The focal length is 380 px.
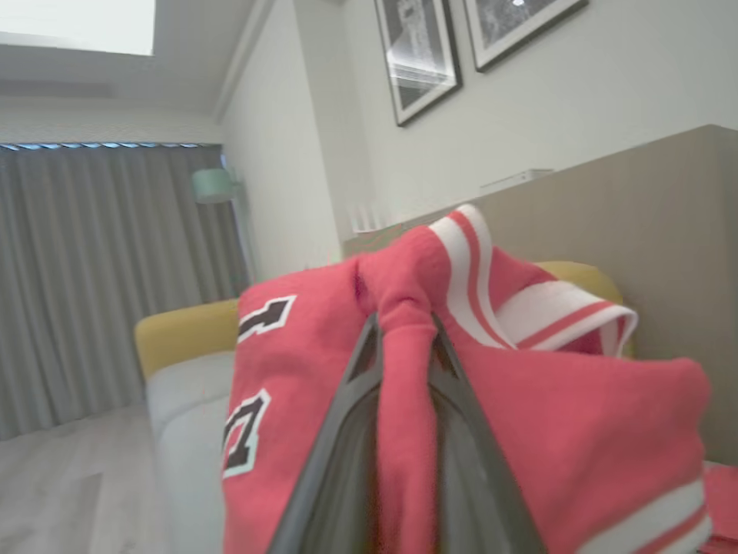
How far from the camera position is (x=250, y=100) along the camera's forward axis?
2.731 meters

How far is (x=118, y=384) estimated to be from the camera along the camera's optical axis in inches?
117.58

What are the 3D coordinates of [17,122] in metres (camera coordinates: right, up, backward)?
(-2.492, 1.095, -2.795)

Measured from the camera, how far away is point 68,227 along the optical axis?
2941mm

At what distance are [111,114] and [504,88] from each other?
10.381ft

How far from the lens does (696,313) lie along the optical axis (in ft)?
2.223

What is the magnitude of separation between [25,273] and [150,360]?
123.7cm

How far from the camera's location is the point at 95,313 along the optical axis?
297.0cm

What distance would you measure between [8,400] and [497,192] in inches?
135.04

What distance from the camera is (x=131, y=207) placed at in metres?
3.165

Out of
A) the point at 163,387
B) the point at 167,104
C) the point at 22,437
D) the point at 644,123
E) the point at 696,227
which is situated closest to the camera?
the point at 696,227

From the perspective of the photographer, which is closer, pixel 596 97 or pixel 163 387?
pixel 596 97

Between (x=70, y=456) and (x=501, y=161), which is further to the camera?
(x=70, y=456)

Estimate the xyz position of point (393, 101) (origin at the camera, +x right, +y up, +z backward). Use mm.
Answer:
(113, 793, -1729)

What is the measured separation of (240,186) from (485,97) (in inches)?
97.19

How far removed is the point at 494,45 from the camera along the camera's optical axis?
1.211m

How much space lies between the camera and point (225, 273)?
348.4 cm

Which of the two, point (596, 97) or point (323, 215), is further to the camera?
point (323, 215)

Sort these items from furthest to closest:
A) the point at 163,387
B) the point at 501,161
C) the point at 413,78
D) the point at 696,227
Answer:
1. the point at 163,387
2. the point at 413,78
3. the point at 501,161
4. the point at 696,227

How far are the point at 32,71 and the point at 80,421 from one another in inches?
94.64

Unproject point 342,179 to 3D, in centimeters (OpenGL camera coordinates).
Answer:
(-12.9, 49.0, -194.2)

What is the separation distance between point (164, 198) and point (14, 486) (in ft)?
7.316

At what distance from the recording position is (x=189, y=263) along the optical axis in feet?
10.978
